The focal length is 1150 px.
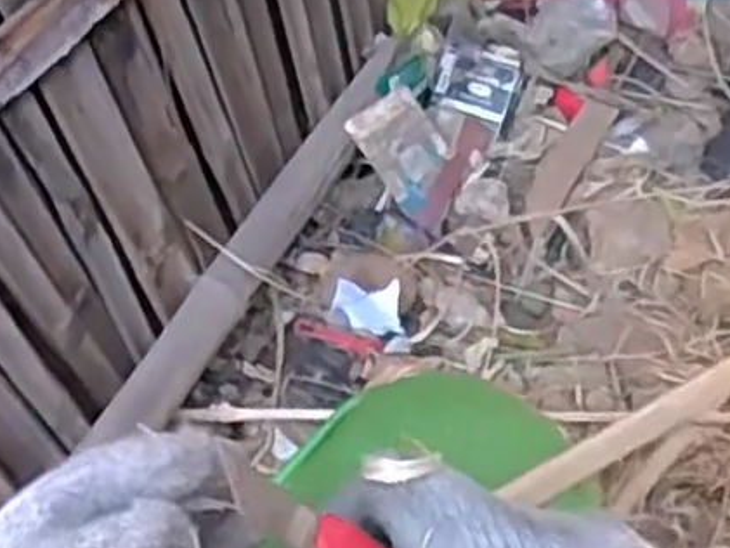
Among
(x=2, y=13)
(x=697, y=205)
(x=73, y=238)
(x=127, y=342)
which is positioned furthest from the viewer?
(x=697, y=205)

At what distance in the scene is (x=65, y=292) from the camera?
2.685 feet

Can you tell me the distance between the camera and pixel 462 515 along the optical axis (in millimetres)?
290

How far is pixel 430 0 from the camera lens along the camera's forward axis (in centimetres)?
106.4

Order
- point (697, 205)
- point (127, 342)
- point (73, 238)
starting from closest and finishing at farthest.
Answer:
point (73, 238) → point (127, 342) → point (697, 205)

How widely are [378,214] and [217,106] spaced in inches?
7.50

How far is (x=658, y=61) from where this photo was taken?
106.0 centimetres

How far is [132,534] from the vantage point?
0.250 metres

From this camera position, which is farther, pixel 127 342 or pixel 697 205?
pixel 697 205

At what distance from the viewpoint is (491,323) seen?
97.4 cm

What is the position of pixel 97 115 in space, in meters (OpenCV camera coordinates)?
(-0.181, -0.108, 0.789)

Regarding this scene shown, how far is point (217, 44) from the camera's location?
34.82 inches

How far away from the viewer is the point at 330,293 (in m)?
1.008

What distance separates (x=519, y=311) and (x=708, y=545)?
0.863 feet

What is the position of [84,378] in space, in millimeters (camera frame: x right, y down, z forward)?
(-203, 76, 847)

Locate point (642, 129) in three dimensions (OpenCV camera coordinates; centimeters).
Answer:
(25.3, -13.2, 103.2)

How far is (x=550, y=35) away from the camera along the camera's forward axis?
42.46 inches

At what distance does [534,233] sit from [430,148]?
0.405ft

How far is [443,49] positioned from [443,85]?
0.113 ft

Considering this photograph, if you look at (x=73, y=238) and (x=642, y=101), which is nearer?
(x=73, y=238)

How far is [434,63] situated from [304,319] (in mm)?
276

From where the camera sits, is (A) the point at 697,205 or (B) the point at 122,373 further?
(A) the point at 697,205

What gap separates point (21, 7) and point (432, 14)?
1.569 feet
